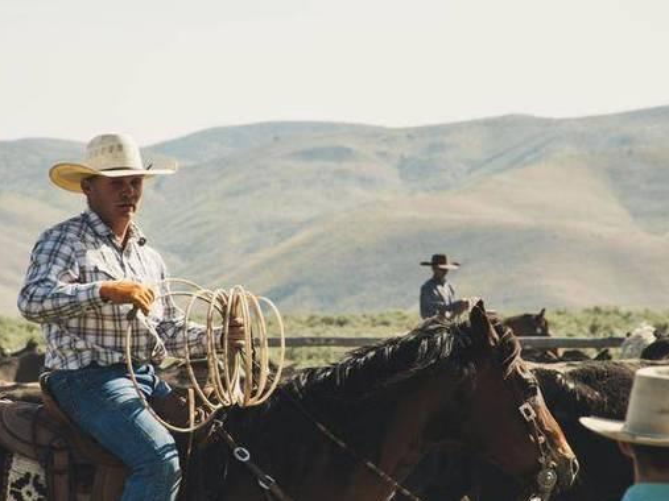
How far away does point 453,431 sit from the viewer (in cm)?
1106

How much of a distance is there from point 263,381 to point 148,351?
535 mm

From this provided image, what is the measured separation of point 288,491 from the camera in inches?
422

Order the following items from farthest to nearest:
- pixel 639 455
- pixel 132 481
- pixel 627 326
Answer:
pixel 627 326, pixel 132 481, pixel 639 455

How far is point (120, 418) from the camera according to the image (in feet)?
33.5

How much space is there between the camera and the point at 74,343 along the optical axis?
10355 millimetres

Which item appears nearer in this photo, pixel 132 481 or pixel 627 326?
pixel 132 481

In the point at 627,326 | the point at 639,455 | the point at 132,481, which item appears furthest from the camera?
the point at 627,326

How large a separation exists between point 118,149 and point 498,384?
2017mm

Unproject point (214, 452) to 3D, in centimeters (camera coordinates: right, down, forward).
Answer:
(-53, 90, 1080)

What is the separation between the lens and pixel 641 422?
6397mm

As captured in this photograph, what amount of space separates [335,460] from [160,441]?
0.96 metres

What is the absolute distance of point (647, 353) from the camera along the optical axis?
22690mm

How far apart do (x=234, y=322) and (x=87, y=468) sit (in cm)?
115

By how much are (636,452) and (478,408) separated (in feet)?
14.9

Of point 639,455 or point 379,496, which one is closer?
point 639,455

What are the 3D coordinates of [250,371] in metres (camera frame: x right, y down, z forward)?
(-0.37, 0.54, 10.76)

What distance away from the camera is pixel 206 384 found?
11373 mm

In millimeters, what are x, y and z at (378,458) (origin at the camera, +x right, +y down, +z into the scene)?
(196, 935, 10923)

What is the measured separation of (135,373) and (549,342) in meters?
19.0

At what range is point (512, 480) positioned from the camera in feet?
52.3

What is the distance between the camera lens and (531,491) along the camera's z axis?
35.6 feet

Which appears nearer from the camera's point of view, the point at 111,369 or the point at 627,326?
the point at 111,369
